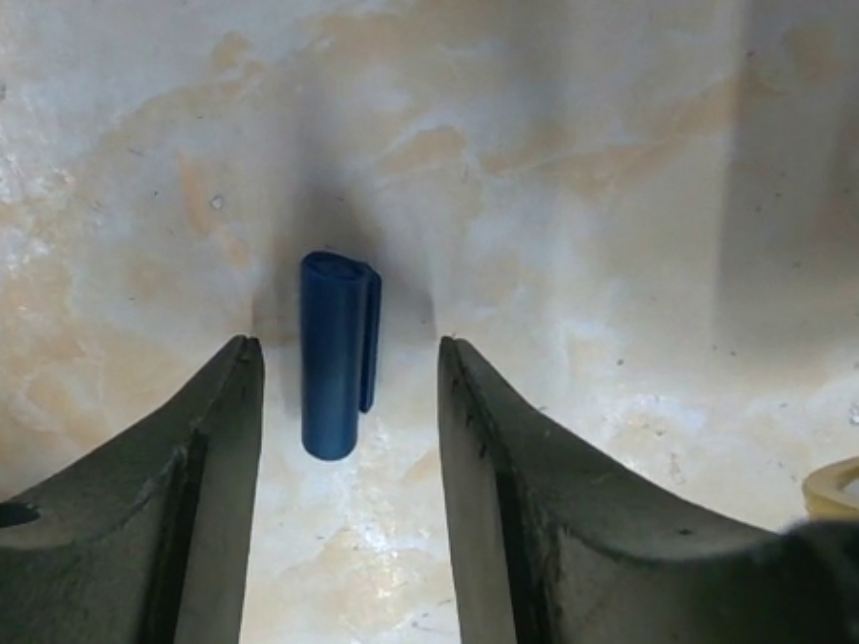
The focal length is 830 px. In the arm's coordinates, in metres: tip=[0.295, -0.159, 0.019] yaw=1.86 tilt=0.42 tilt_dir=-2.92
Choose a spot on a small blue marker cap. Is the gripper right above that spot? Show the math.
Small blue marker cap: pixel (338, 279)
Spot straight below the gripper: (349, 353)
Gap right in the image ≈ -0.002 m
Gap up in the image ≈ 0.016 m
Image right, in the arm's axes = (cos(yaw), sin(yaw)) = (cos(1.86), sin(1.86)) = (-0.285, 0.958)
Image up, in the arm's axes = (-sin(yaw), cos(yaw)) = (-0.958, -0.285)
Move = gap right * image right + gap up * image up = -0.002 * (-0.285, 0.958) + 0.016 * (-0.958, -0.285) = (-0.015, -0.006) m
New position = tip + move = (0.295, -0.159) + (-0.015, -0.006) = (0.280, -0.165) m
Distance to move = sqrt((-0.015)^2 + (-0.006)^2) = 0.016 m
Lined up (within 0.02 m)? 0.016 < 0.02, so yes
